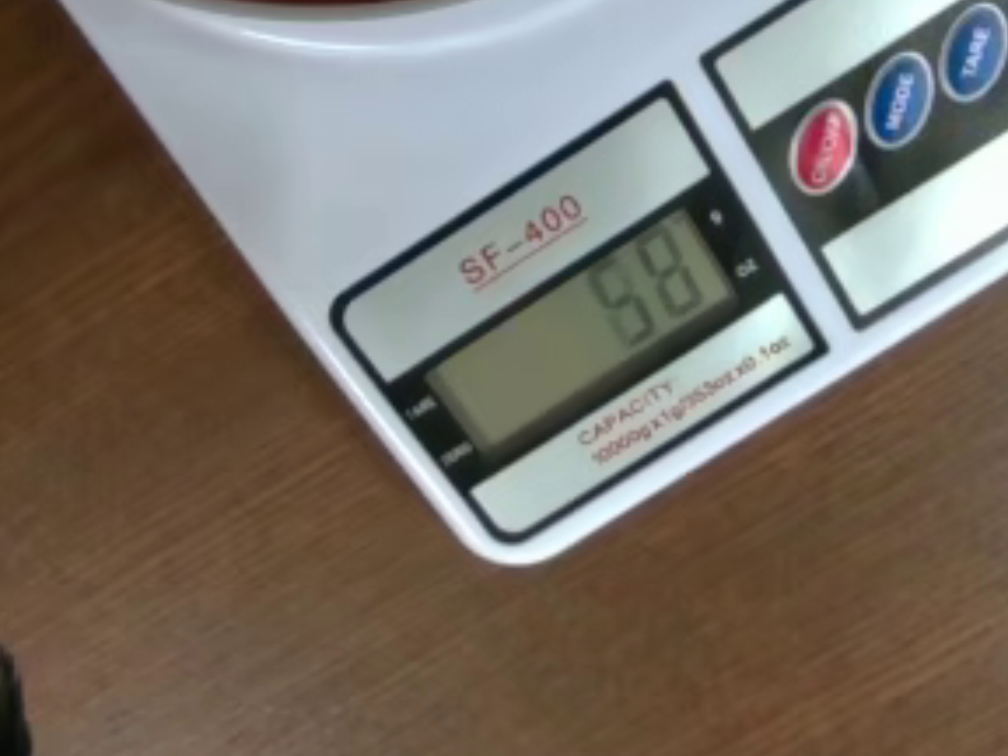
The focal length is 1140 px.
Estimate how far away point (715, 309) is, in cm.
19.6
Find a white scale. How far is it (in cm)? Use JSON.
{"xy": [617, 180], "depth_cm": 18.8}
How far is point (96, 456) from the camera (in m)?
0.216
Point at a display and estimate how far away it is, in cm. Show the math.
Location: (610, 320)
Opposite edges: (456, 419), (712, 254)
Span in pixels = sqrt((712 - 456)^2 + (419 - 254)^2) = 305 px
Physical span ≈ 5.2 cm
Distance from the camera = focal length * physical span / span in pixels = 1140 * 5.2 / 305 = 19.4 cm
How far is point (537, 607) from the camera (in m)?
0.225
